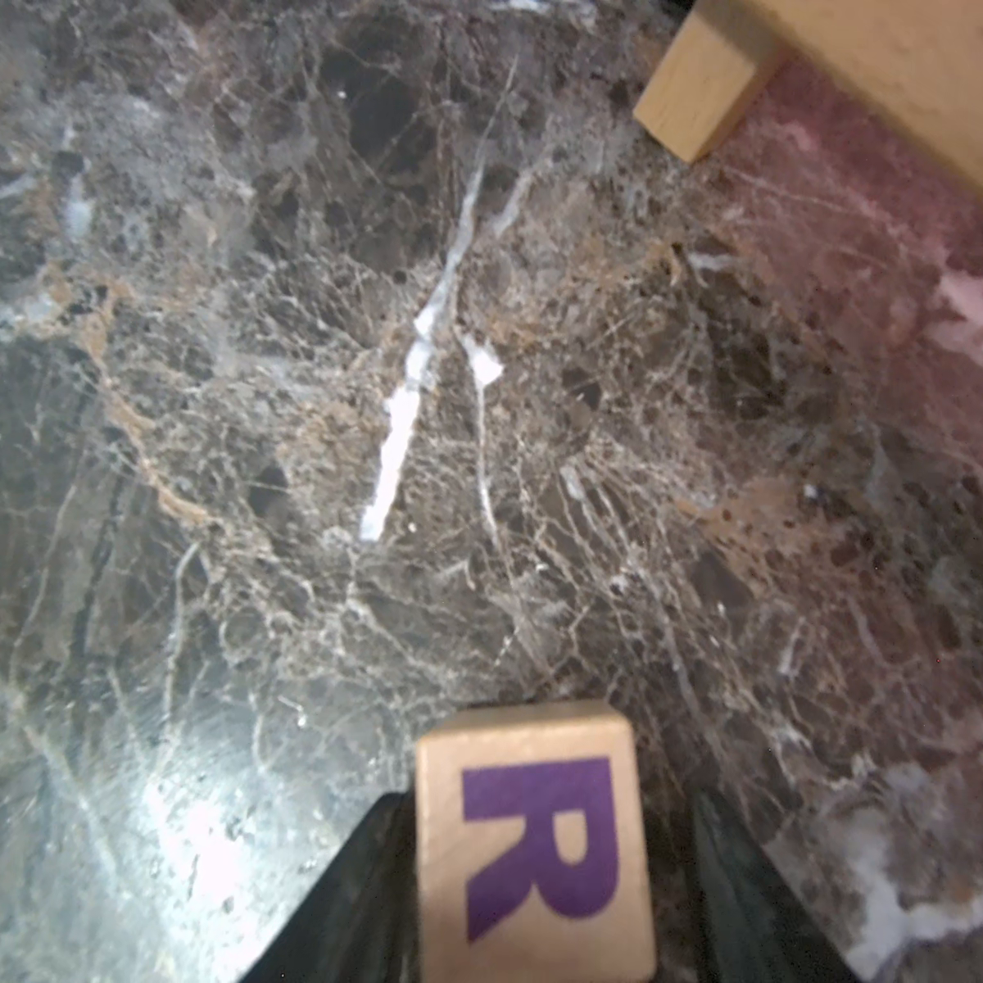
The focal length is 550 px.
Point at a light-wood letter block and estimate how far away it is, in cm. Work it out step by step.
Pixel: (535, 906)
Edges: (418, 852), (644, 839)
Apparent size = sqrt((644 - 418)^2 + (852 - 839)^2) = 226 px
Actual size: about 3.0 cm
Distance from the camera = focal length * actual size / apparent size = 550 * 3.0 / 226 = 7.3 cm
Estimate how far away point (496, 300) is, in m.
0.122
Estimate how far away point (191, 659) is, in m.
0.104
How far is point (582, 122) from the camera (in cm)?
13.2
